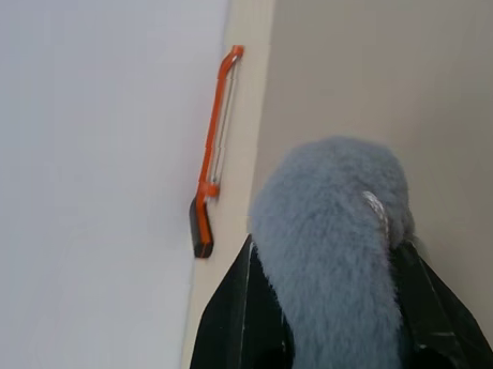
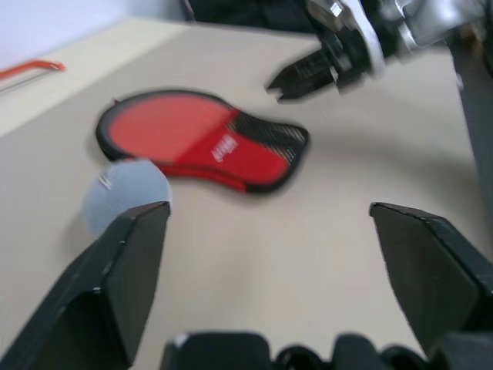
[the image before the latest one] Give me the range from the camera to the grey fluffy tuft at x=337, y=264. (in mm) The camera is separated from the grey fluffy tuft at x=337, y=264 by 62 millimetres.
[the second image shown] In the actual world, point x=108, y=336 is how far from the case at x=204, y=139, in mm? The direct distance between point x=108, y=336 and the case at x=204, y=139 works out to 317 millimetres.
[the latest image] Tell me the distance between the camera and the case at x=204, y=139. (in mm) The distance between the lens and the case at x=204, y=139 is 367 millimetres.
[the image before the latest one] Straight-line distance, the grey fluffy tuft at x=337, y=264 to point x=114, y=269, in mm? The vector from the grey fluffy tuft at x=337, y=264 to point x=114, y=269 has a length of 565 millimetres.
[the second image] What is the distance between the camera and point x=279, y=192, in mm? Relative to the camera, point x=279, y=192 sits at a depth of 309 millimetres.
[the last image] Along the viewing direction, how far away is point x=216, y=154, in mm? Point x=216, y=154 is at a depth of 341 millimetres.
